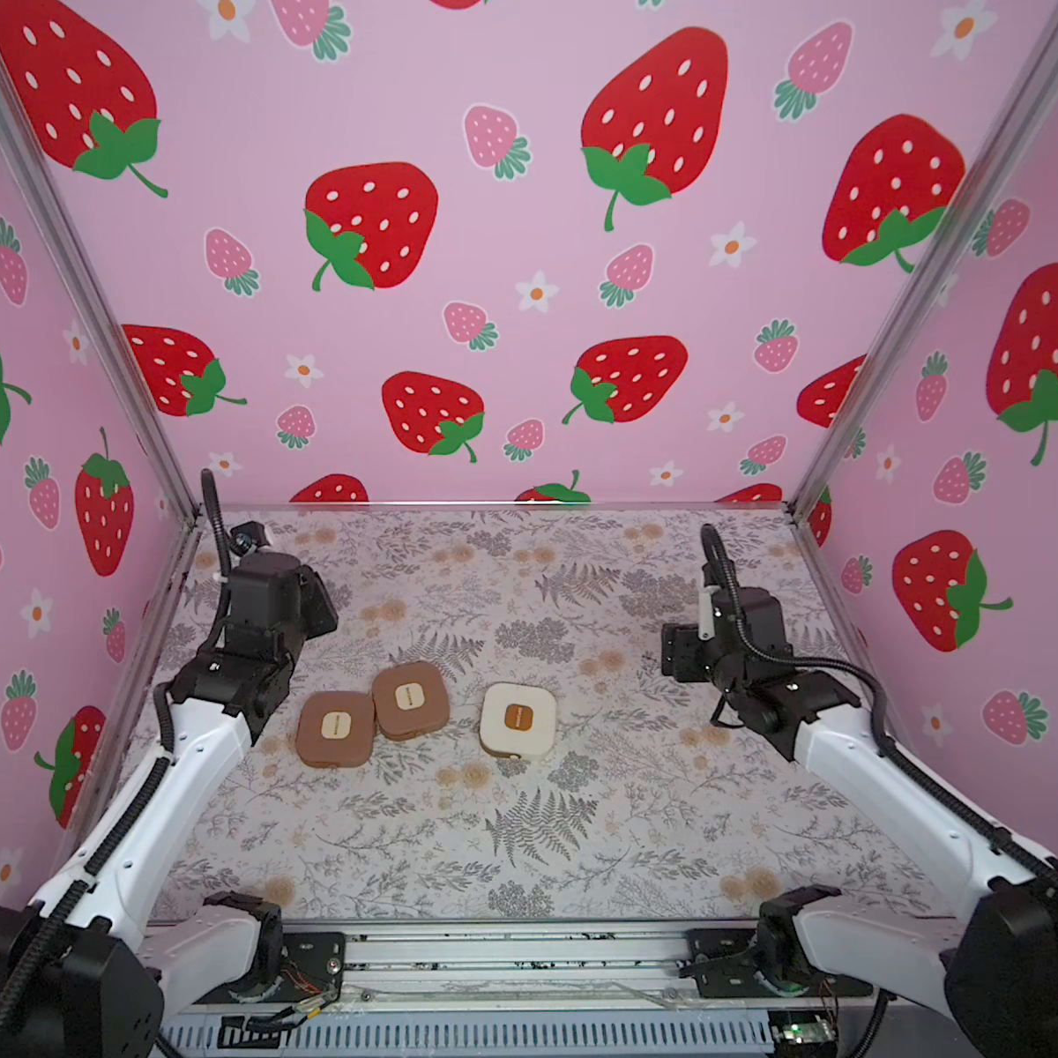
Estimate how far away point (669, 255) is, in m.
0.911
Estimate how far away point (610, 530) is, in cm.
120.5
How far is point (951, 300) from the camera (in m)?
0.908
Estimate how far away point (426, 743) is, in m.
0.932
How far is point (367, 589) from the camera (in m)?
1.115
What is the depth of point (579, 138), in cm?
80.3
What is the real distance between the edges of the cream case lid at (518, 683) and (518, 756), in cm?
10.5
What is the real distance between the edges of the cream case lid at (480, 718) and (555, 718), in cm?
11.3
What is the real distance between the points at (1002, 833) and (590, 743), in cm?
53.3
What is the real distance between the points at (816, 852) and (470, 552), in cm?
68.1
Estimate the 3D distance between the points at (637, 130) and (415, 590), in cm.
72.4
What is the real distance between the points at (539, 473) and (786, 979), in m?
0.833
